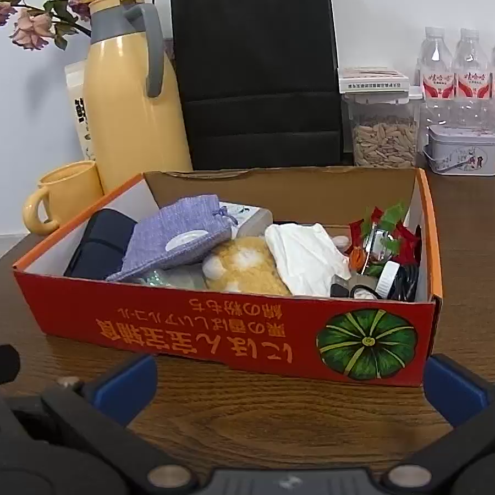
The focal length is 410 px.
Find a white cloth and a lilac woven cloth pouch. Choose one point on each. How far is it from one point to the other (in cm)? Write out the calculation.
White cloth: at (307, 256), depth ≈ 29.1 cm
Lilac woven cloth pouch: at (154, 238), depth ≈ 34.0 cm
Offset in the image plane ≈ 13.1 cm
Depth offset = 34.0 - 29.1 = 4.9 cm
Total distance = sqrt(offset in the image plane^2 + depth offset^2) = sqrt(13.1^2 + 4.9^2) = 14.0 cm
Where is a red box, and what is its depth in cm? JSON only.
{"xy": [261, 333], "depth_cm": 24.8}
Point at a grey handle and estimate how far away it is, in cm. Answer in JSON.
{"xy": [142, 15], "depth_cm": 44.1}
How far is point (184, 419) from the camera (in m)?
0.242
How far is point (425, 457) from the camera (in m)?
0.061
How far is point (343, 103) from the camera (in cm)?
59.1
